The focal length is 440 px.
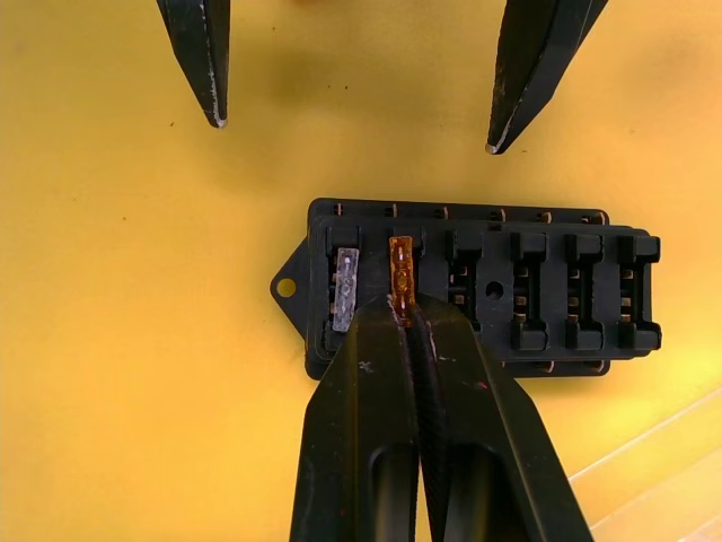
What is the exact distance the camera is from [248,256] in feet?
0.409

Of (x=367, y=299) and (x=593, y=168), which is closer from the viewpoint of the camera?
(x=367, y=299)

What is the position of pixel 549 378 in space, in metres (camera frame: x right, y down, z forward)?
(0.057, 0.033, 0.133)

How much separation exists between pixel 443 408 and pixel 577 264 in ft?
0.230

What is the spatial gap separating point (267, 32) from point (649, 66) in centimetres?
12.0

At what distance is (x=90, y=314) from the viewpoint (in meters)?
0.119

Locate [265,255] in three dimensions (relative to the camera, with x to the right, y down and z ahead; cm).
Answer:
(-2.7, -0.4, 12.5)

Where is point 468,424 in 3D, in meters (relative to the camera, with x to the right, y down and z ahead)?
(0.014, 0.021, 0.059)

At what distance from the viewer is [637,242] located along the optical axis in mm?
108

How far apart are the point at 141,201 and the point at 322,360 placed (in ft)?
0.219

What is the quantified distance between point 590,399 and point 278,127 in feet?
0.403

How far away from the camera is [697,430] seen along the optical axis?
136 mm

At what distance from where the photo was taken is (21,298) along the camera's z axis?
4.62 inches

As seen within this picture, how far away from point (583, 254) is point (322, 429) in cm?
8.0

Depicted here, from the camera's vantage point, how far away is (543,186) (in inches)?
5.32

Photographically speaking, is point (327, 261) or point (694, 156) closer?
point (327, 261)

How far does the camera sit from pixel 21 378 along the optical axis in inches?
4.59

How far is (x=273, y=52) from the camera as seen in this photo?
129 millimetres

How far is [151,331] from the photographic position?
0.121 meters

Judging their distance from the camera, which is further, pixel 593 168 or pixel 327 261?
pixel 593 168

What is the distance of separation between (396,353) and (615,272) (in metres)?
0.073
